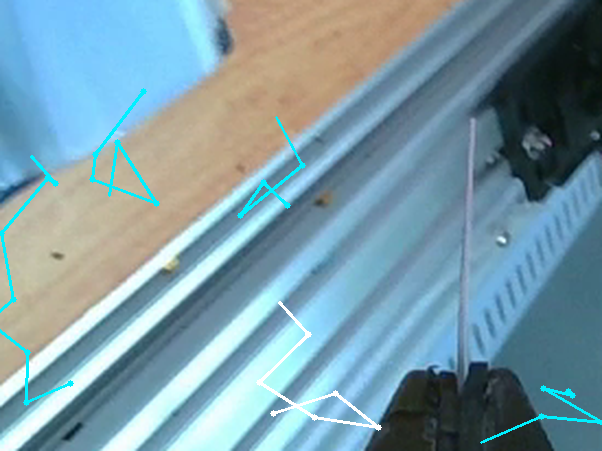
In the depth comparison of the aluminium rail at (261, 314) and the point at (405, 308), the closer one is the aluminium rail at (261, 314).
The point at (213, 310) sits 12 inches from the camera.
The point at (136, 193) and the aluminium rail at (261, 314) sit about 3 inches from each other.
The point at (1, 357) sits 10 inches from the camera.
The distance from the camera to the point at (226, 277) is 12 inches.
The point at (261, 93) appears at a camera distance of 12 inches.
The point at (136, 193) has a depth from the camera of 10 inches.
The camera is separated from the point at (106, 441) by 11 inches.
